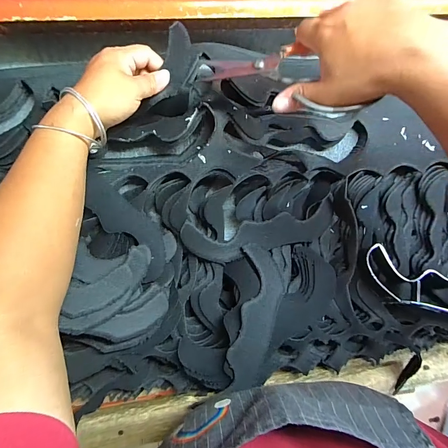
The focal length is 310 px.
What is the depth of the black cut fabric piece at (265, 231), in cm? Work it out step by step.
Edge pixels: (184, 245), (332, 217)
True size ~ 20.7 cm
Size in pixels = sqrt((332 - 184)**2 + (245 - 217)**2) = 151 px
Distance from the camera = focal length * true size / size in pixels = 310 * 20.7 / 151 = 42.5 cm
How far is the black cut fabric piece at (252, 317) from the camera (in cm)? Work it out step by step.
Edge pixels: (264, 250), (242, 389)
True size ~ 17.7 cm
Size in pixels = sqrt((264 - 242)**2 + (389 - 250)**2) = 141 px
Distance from the camera = focal length * true size / size in pixels = 310 * 17.7 / 141 = 38.9 cm
